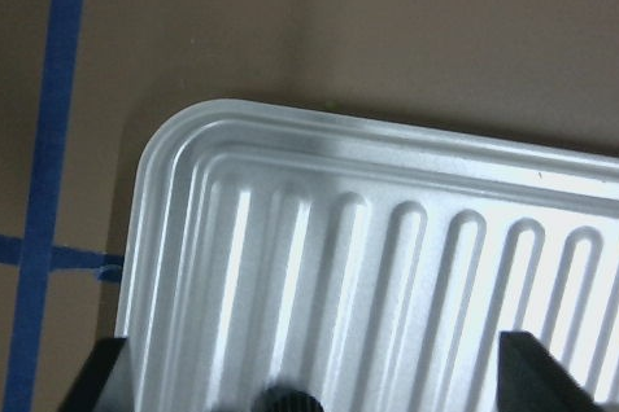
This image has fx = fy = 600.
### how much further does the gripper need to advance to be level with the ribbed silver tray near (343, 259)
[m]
approximately 0.046 metres

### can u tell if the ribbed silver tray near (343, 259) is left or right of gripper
right

